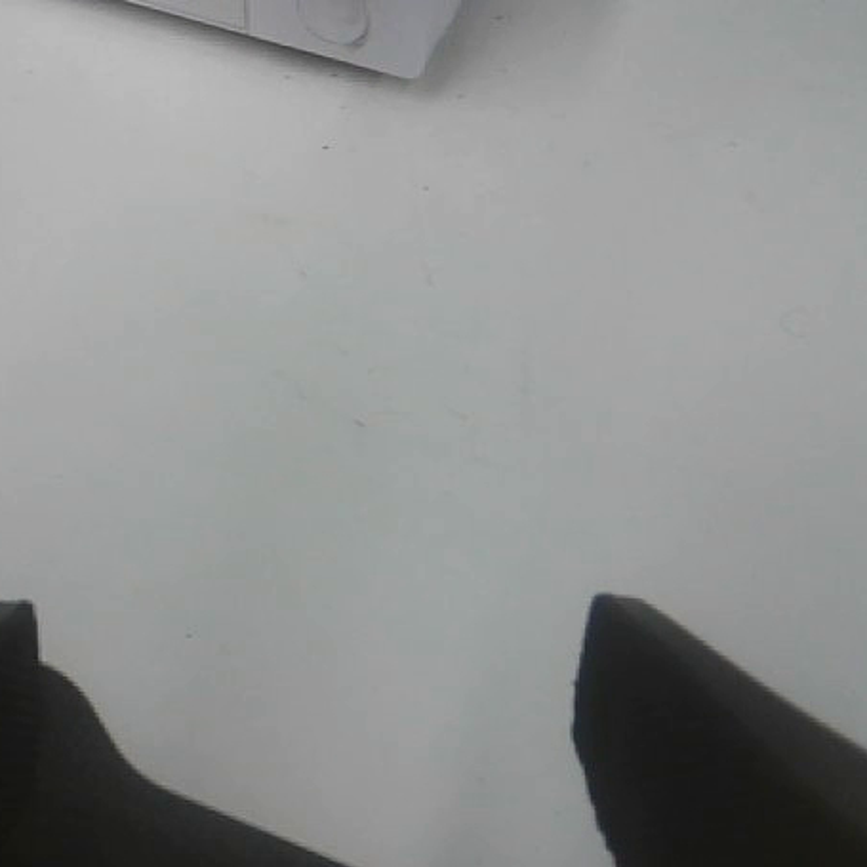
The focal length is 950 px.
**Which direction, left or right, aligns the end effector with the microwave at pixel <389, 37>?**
Right.

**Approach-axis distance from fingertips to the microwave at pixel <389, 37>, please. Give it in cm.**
38.7 cm.

